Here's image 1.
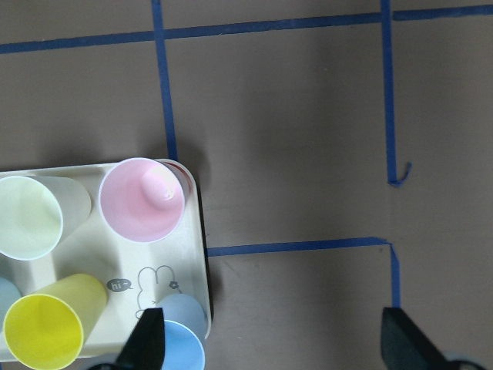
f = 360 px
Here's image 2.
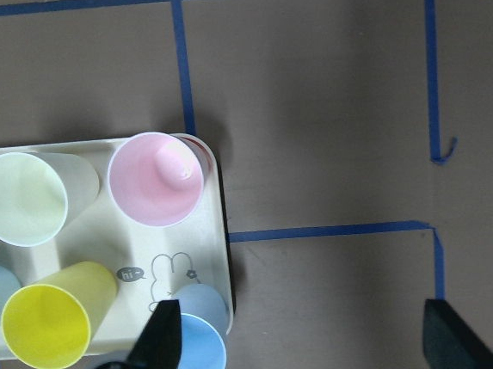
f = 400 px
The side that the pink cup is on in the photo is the left.
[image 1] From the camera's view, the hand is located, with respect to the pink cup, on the right.
